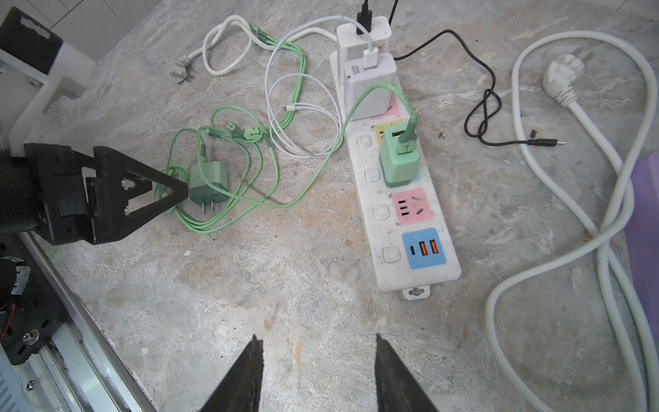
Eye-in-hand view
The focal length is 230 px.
The off-center distance of the green plug at (399, 150) from the gripper centerline is 7.5 cm to the right.
In the pointing direction, the distance still to close between the jaws and the white power strip at (410, 245) is 13.2 cm.
In my own camera frame, to point at the green plug at (399, 150) I have to go up.
In the left-right direction, the white power strip at (410, 245) is displaced from the claw by 9.5 cm to the right.
The forward distance from the fingertips along the approach axis to the green plug at (399, 150) is 14.6 cm.
